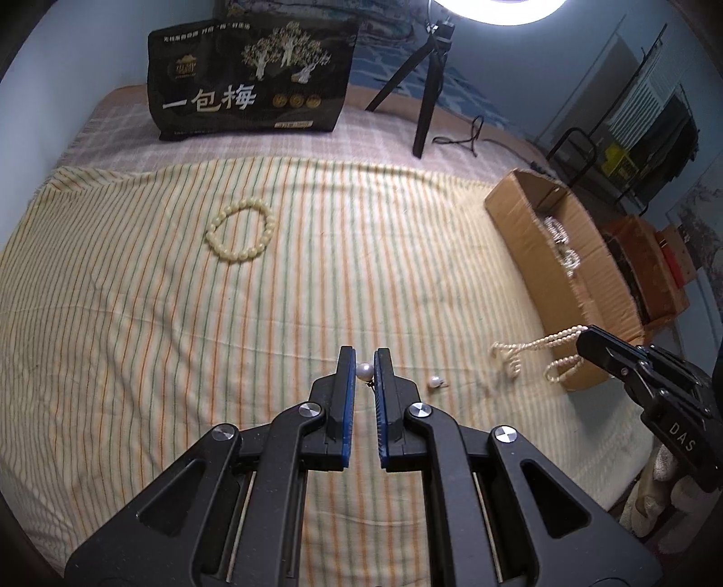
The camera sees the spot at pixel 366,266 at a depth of two hundred twenty-eight millimetres.
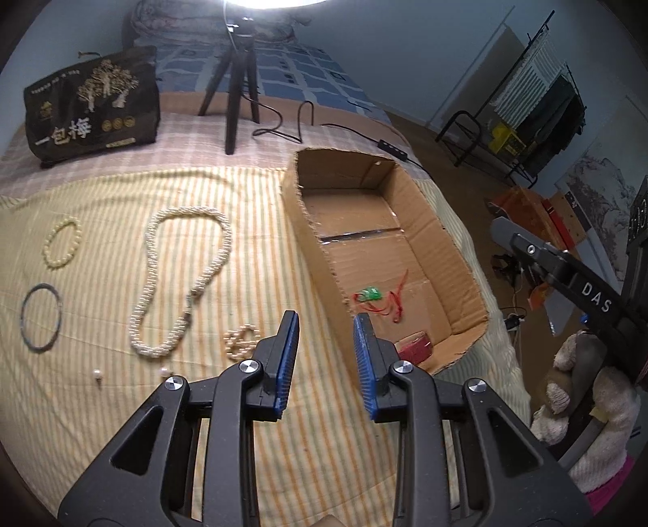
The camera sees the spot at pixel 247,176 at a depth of two hundred ninety-nine millimetres.
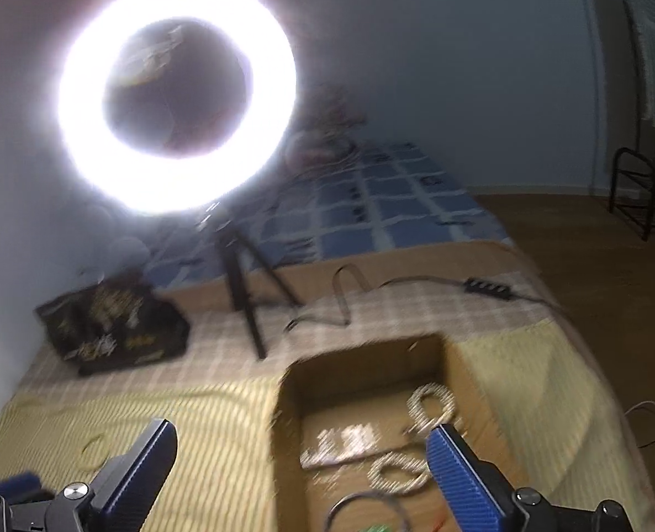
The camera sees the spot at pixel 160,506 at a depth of two hundred forty-seven millimetres.
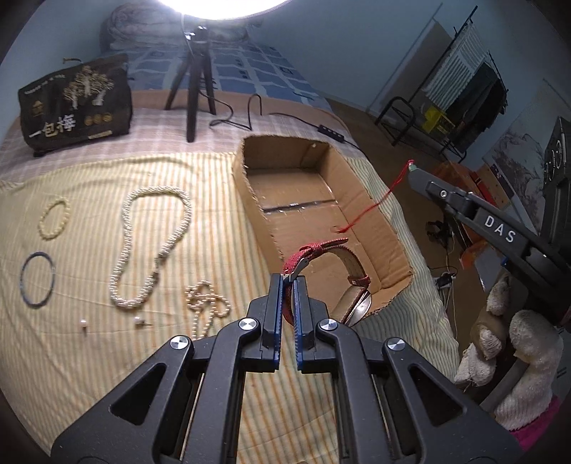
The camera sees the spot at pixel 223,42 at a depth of seven hundred fifty-two millimetres.
